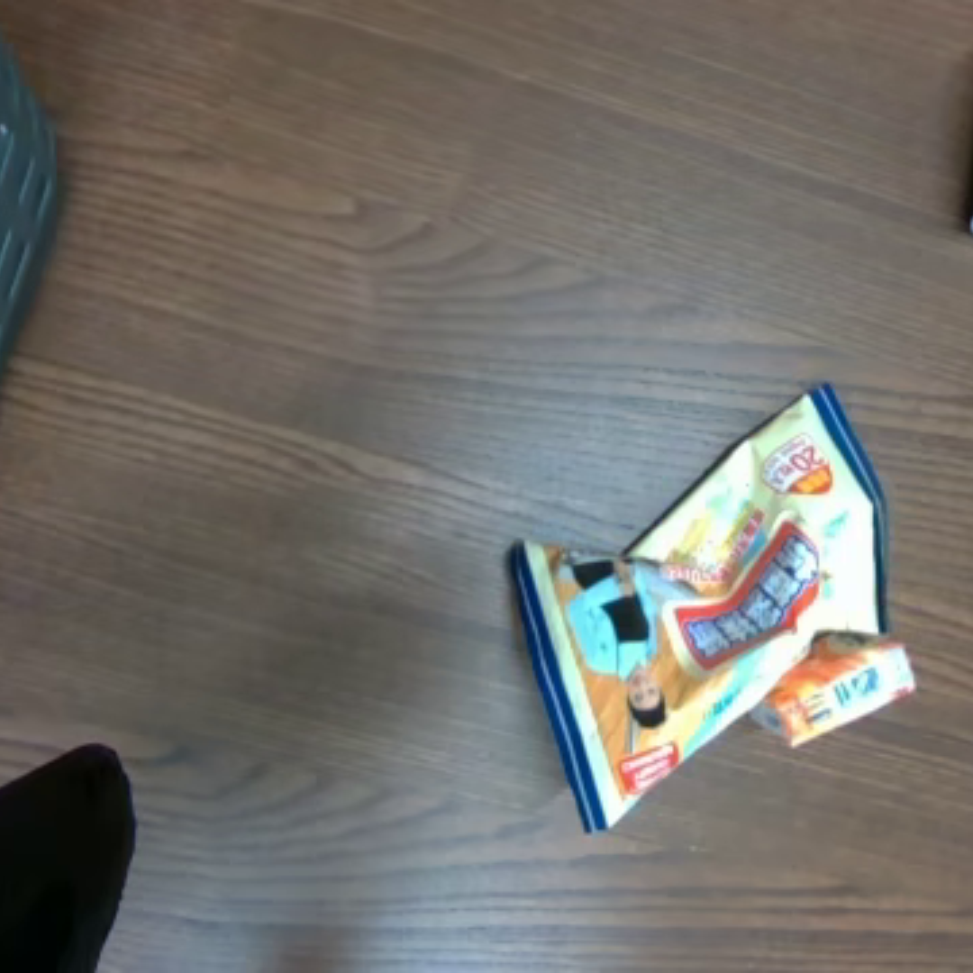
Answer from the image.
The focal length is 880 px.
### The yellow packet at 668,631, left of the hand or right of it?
right

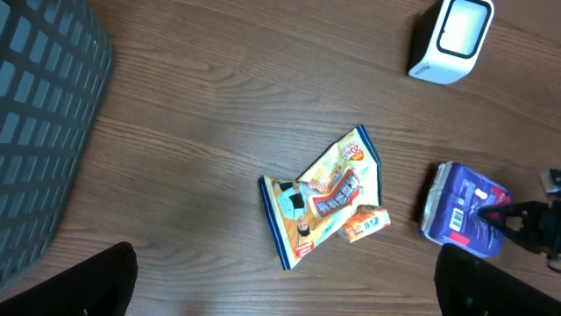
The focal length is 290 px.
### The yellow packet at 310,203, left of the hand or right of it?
right

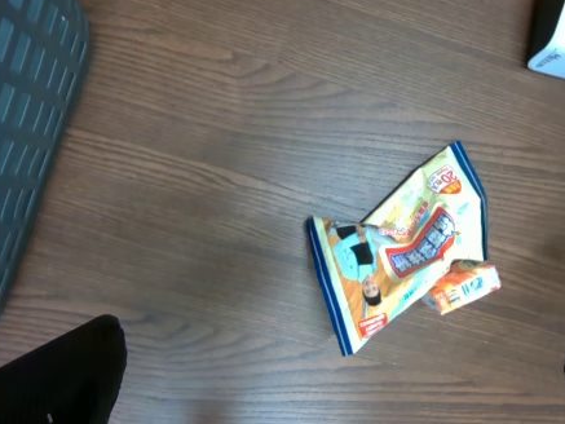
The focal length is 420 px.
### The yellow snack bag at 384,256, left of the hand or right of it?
right

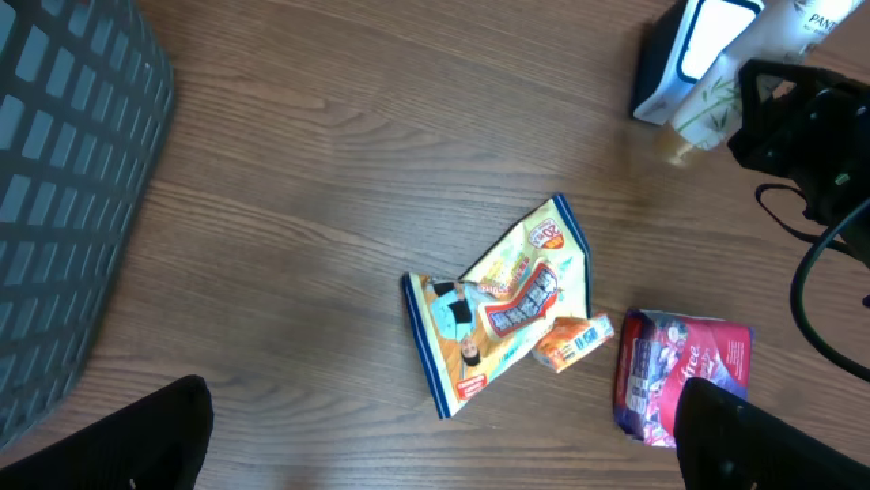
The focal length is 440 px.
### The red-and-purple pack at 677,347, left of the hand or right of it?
right

